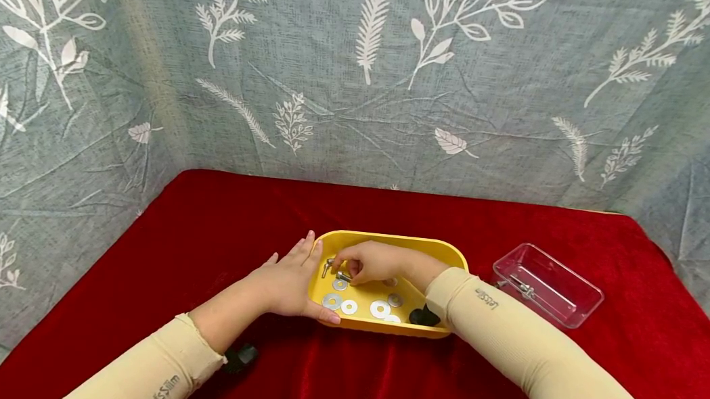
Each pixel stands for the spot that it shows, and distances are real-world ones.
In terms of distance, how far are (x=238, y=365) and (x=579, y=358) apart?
1.217 ft

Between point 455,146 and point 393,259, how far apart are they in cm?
29.5

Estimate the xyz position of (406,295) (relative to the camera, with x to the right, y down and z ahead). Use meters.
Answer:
(0.084, 0.173, 0.549)

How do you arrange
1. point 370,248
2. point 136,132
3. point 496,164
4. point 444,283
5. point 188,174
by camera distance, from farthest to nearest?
1. point 188,174
2. point 496,164
3. point 136,132
4. point 370,248
5. point 444,283

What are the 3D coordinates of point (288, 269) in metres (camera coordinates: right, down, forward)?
(-0.092, 0.107, 0.470)

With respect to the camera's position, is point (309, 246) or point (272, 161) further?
point (272, 161)

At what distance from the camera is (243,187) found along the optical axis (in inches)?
28.67

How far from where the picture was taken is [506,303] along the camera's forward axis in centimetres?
38.1

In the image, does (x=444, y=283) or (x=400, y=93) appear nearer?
(x=444, y=283)

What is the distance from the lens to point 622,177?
0.668 meters

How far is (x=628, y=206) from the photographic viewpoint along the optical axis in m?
0.731

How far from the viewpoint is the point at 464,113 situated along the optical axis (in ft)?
1.911

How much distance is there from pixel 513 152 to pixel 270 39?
48.9 cm

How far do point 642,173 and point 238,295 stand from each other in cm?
78.8

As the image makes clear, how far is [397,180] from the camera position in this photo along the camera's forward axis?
2.384 ft

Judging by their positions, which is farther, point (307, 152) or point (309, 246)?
point (307, 152)

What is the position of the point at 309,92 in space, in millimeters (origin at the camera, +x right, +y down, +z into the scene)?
(-78, -207, 575)

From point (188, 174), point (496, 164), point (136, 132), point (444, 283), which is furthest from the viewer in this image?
point (188, 174)

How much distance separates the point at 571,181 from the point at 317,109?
53.9 centimetres

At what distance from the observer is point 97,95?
0.477 metres

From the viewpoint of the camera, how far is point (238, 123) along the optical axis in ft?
2.142

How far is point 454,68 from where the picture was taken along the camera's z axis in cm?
52.5

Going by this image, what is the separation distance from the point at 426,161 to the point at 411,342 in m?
0.371
